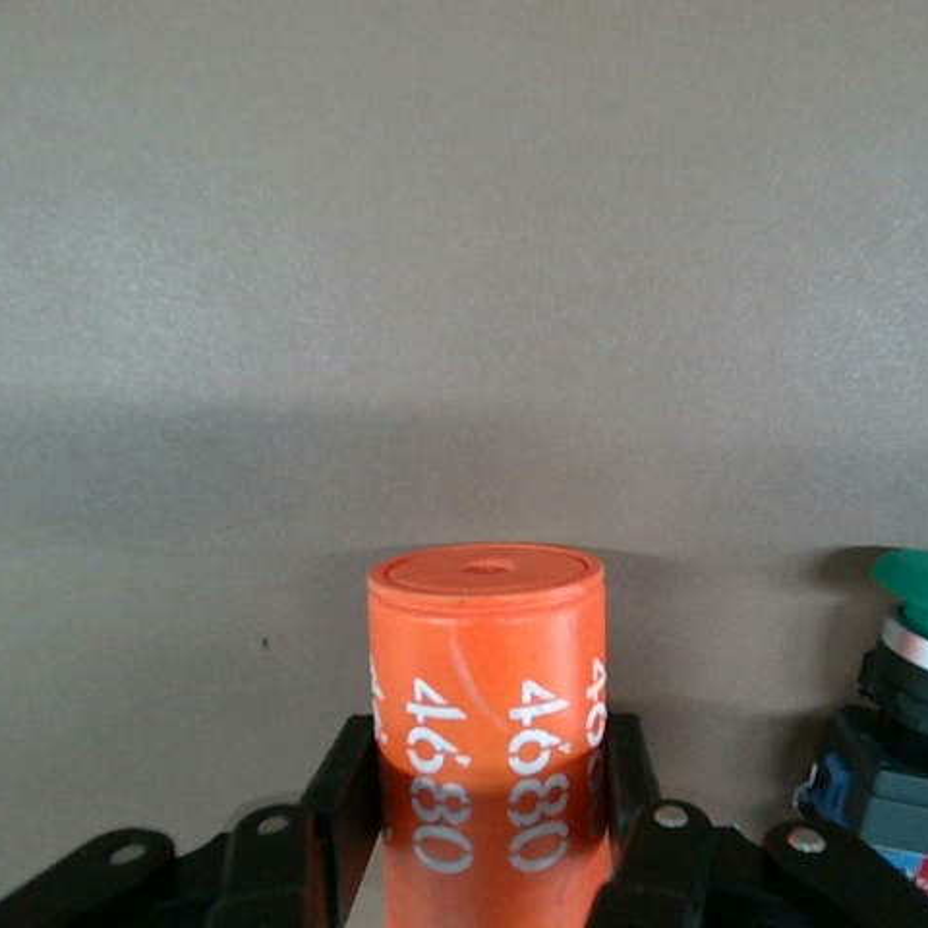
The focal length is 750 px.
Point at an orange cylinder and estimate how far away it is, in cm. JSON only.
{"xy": [486, 633], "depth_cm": 12.6}
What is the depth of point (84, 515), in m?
0.173
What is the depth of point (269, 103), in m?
0.161
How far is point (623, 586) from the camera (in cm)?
16.7
